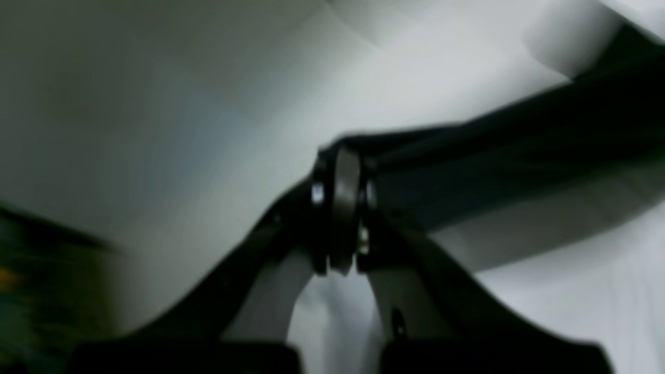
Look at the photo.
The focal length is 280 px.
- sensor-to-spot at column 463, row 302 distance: 5.3 cm.
